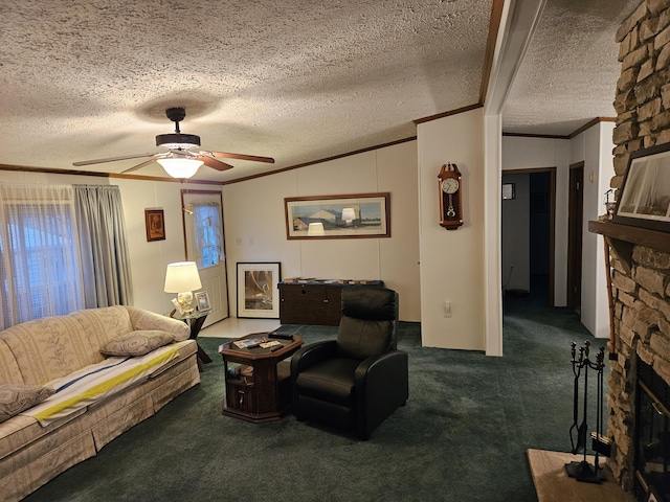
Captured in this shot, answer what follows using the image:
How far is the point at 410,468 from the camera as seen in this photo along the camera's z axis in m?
2.78

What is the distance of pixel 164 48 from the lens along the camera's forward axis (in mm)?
2045

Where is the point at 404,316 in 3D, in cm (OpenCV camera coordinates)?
(96, 90, 618)

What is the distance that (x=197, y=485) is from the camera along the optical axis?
2709 millimetres

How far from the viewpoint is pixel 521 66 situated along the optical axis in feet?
10.3

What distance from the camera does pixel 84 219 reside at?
171 inches

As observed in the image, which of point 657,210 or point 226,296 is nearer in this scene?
point 657,210

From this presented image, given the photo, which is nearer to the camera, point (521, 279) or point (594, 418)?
point (594, 418)

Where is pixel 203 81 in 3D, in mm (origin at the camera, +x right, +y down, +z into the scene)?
(-749, -969, 2549)

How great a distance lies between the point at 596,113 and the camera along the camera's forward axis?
4.55 meters

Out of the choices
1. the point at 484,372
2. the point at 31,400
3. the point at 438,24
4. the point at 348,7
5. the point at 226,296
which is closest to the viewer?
the point at 348,7

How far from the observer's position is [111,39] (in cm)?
187

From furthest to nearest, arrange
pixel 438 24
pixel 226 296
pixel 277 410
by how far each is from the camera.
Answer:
pixel 226 296, pixel 277 410, pixel 438 24

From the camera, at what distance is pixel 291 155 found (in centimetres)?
559

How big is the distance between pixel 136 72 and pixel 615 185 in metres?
2.49

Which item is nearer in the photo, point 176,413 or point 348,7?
point 348,7

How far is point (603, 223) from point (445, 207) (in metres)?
2.61

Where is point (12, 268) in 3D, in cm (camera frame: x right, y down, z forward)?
(-265, 14, 367)

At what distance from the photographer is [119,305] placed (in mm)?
4422

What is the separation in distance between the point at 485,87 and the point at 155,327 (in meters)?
3.65

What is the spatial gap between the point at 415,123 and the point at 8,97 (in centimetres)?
368

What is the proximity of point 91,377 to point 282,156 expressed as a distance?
3274mm

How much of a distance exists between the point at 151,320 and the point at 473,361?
3201mm
